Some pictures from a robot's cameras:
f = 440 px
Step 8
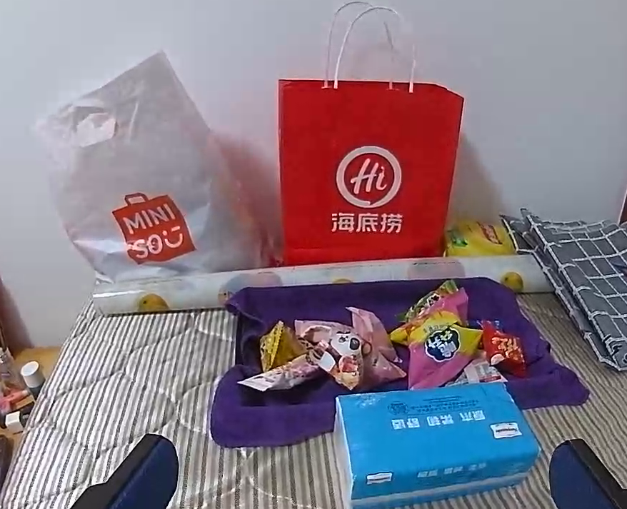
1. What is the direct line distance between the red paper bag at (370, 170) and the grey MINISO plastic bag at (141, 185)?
Measured in 3D, the distance from the red paper bag at (370, 170) to the grey MINISO plastic bag at (141, 185) is 28.4 centimeters.
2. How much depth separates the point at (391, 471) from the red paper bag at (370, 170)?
With the point at (391, 471) set to zero depth, the red paper bag at (370, 170) sits at 27.7 centimeters.
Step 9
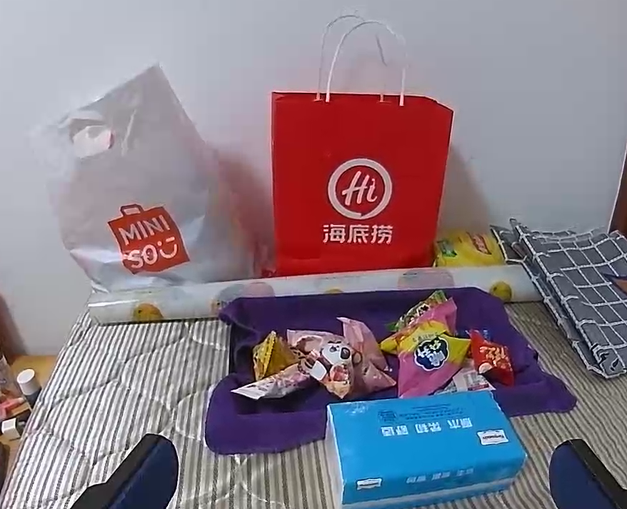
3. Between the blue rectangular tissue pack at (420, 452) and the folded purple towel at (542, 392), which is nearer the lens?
Depth-wise, of the folded purple towel at (542, 392) and the blue rectangular tissue pack at (420, 452), the nearer is the blue rectangular tissue pack.
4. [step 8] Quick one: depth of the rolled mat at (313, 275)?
Looking through the camera, the rolled mat at (313, 275) is about 55.4 centimeters away.
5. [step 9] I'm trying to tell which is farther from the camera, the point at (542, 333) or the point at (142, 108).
Seen from the camera, of the point at (542, 333) and the point at (142, 108) the further one is the point at (542, 333).
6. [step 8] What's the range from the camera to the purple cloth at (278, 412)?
The depth of the purple cloth at (278, 412) is 35.7 centimeters.
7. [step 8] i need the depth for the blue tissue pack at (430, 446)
The distance between the lens and the blue tissue pack at (430, 446) is 29.5 centimeters.
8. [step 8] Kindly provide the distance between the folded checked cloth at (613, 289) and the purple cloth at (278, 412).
The direct distance between the folded checked cloth at (613, 289) and the purple cloth at (278, 412) works out to 51.6 centimeters.
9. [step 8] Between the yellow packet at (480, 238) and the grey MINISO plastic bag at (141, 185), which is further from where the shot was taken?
Ranking the grey MINISO plastic bag at (141, 185) and the yellow packet at (480, 238) by depth, the farther comes out as the yellow packet.
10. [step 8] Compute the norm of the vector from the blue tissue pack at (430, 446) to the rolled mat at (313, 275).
From the blue tissue pack at (430, 446) to the rolled mat at (313, 275) it is 29.6 centimeters.
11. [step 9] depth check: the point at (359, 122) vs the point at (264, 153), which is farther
Of the two, the point at (359, 122) and the point at (264, 153), the farther is the point at (264, 153).
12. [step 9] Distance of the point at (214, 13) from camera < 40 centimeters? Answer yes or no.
No
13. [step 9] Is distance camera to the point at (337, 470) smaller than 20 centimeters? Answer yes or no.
No
